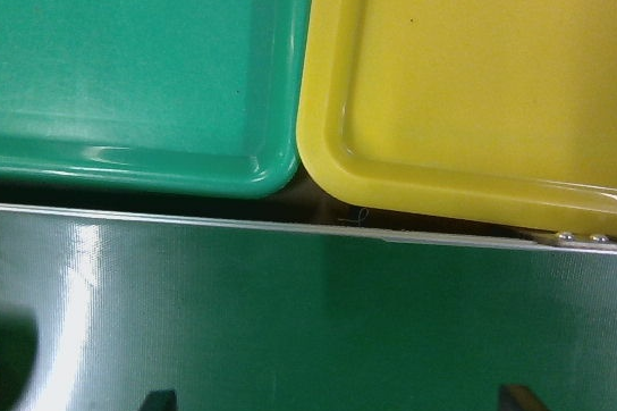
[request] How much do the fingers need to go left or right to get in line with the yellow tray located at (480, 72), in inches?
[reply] right 3.4 in
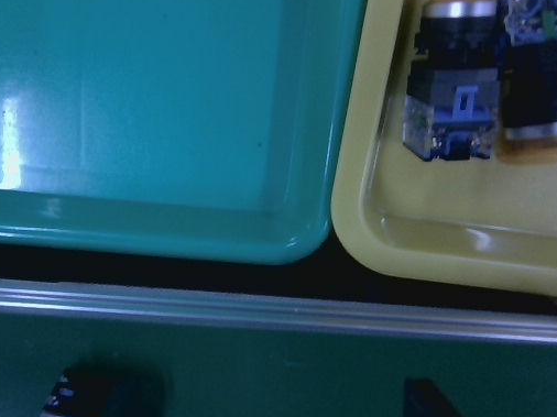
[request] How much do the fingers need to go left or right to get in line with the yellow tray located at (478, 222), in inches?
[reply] right 4.5 in
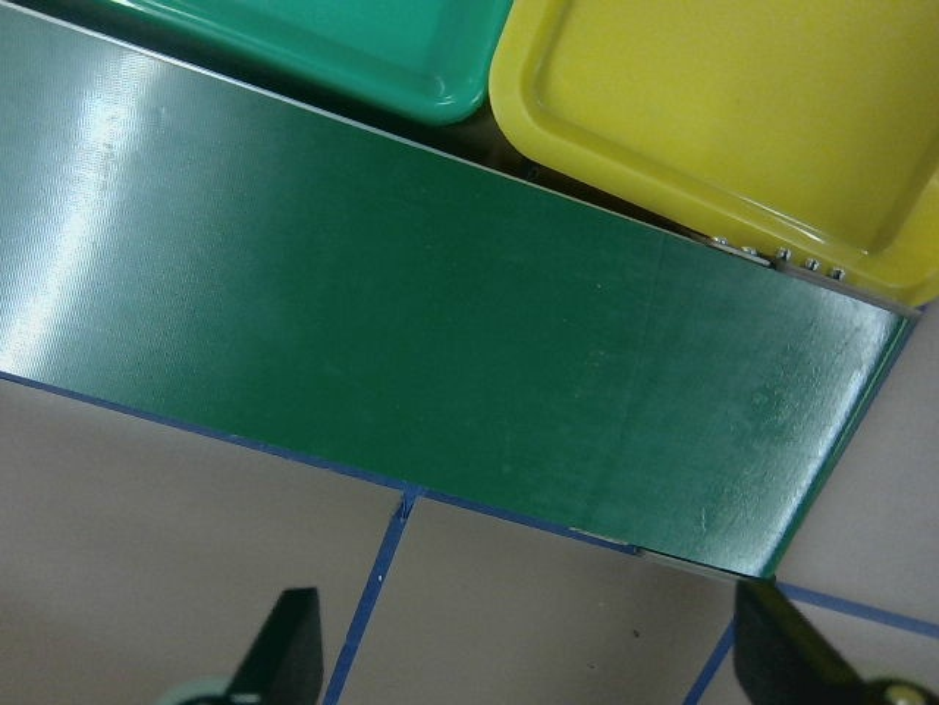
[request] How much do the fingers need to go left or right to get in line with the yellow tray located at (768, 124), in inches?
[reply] right 5.5 in
